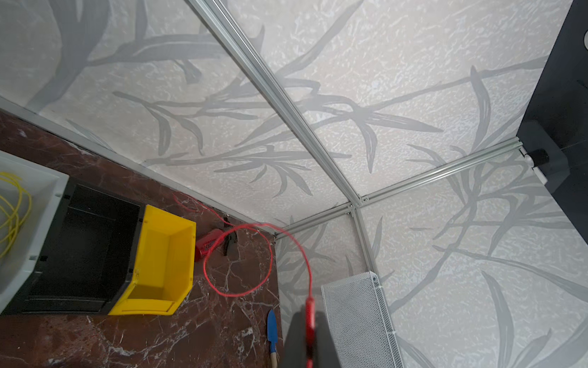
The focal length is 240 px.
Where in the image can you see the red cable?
(309, 305)

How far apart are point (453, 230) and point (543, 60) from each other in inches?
18.95

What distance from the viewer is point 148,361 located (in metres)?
0.472

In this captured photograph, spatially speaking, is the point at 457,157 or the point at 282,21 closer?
the point at 282,21

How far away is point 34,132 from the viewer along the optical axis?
0.455 metres

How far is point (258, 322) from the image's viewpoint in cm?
76.4

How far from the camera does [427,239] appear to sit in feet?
2.588

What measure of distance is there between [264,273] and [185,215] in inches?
14.33

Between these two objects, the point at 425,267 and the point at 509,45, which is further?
the point at 425,267

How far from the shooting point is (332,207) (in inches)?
39.05

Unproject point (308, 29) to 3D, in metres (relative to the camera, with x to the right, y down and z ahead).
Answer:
(0.026, -0.251, 0.420)

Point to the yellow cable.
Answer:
[18,217]

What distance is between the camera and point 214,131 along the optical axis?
1.917 ft

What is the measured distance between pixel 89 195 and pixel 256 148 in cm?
34.7

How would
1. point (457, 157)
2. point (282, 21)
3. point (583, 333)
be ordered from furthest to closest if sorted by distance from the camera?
point (457, 157) > point (583, 333) > point (282, 21)

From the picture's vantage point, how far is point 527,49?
488 mm

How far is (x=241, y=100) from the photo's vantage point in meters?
0.522

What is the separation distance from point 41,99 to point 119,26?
8.66 inches

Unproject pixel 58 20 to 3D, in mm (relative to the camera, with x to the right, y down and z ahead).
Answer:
(-339, -220, 374)
